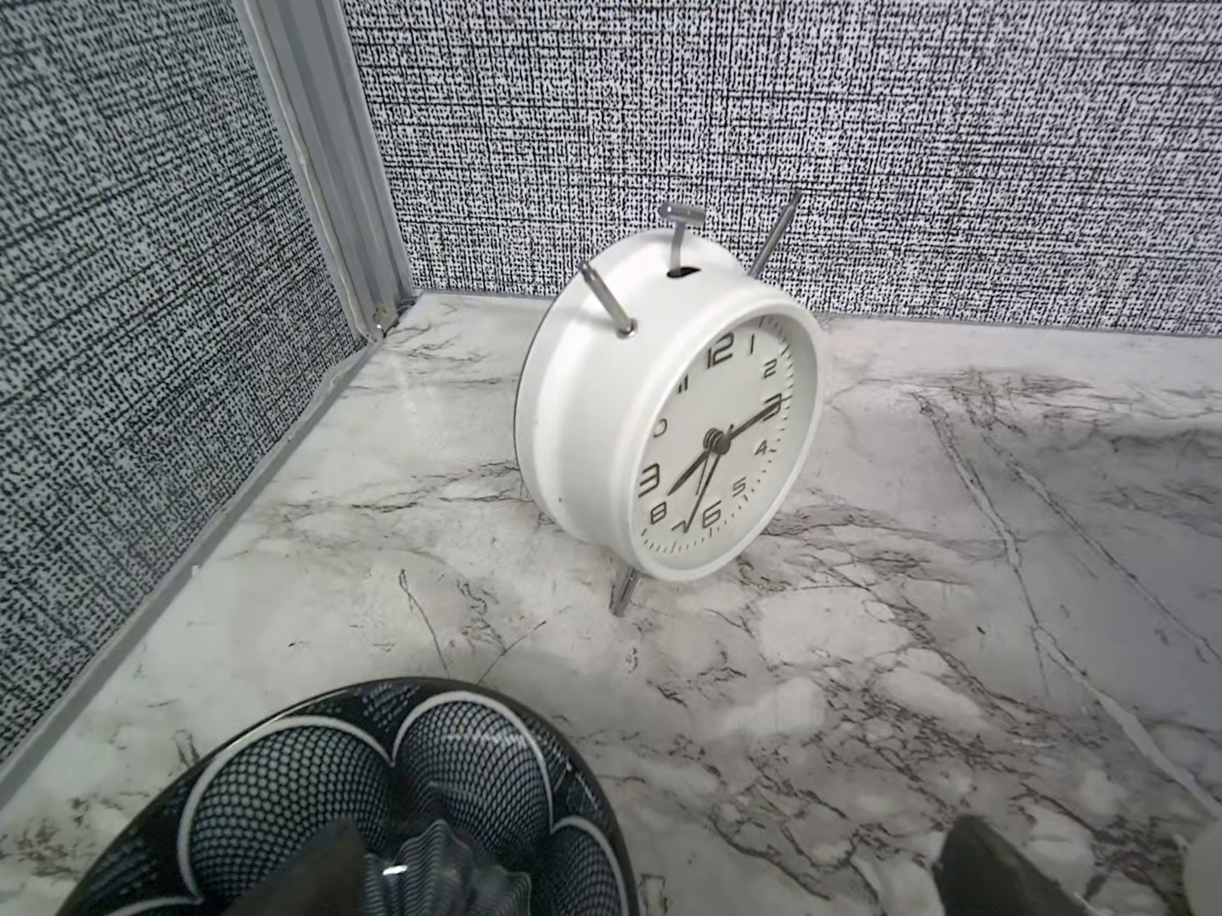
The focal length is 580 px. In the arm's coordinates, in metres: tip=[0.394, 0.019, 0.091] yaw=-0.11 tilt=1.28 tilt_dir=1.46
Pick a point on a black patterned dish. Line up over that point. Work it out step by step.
Black patterned dish: at (493, 798)
Spot straight below the gripper: (642, 912)
Gap right in the image ≈ -0.036 m
Gap up in the image ≈ 0.027 m
Image right, in the arm's axes = (cos(yaw), sin(yaw)) = (cos(-0.11), sin(-0.11)) = (0.994, -0.110)
Image up, in the arm's axes = (-sin(yaw), cos(yaw)) = (0.110, 0.994)
Move = gap right * image right + gap up * image up = -0.036 * (0.994, -0.110) + 0.027 * (0.110, 0.994) = (-0.033, 0.031) m
Target = tip + move = (0.394, 0.019) + (-0.033, 0.031) = (0.361, 0.050) m
Distance to move = sqrt((-0.033)^2 + 0.031^2) = 0.045 m
Lined up already (within 0.02 m)? 0.045 >= 0.02, so no
